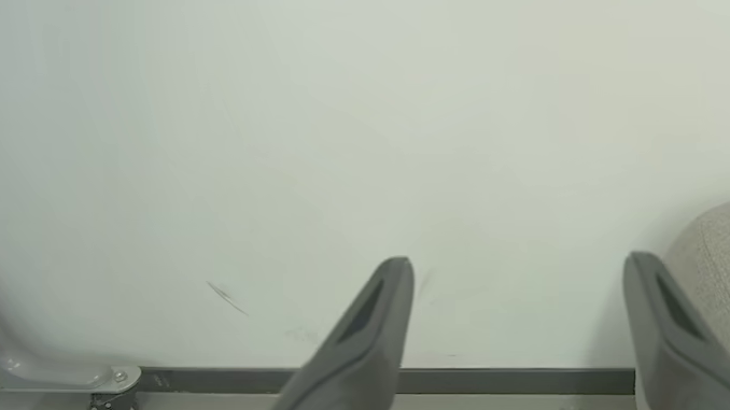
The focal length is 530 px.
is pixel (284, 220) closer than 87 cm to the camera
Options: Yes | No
Yes
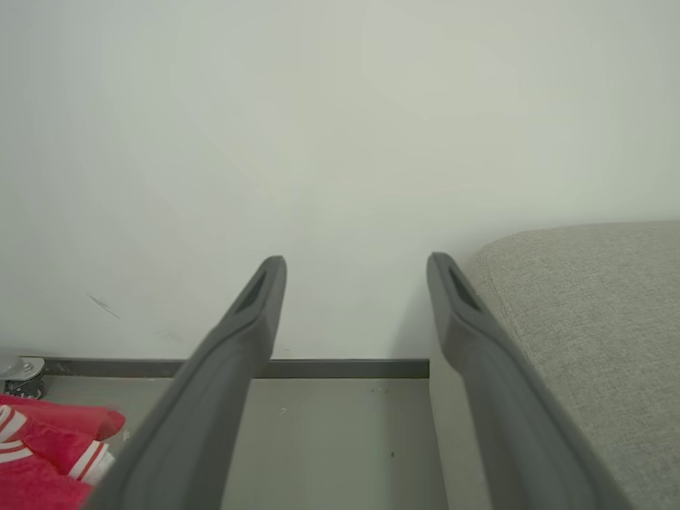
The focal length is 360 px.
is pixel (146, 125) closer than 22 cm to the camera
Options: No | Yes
No
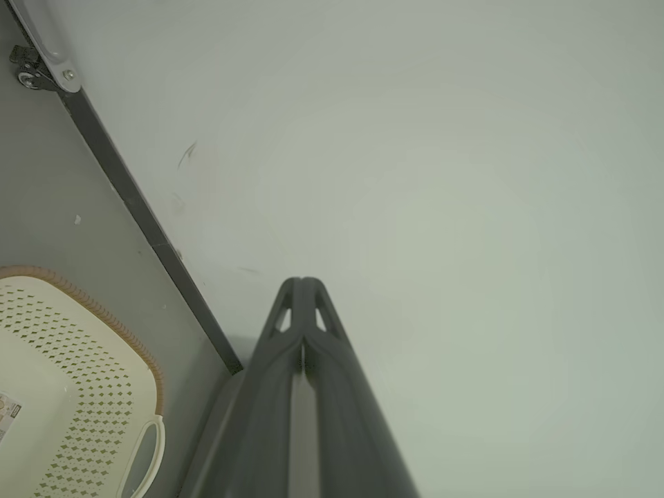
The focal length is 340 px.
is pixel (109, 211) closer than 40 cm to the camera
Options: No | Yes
No
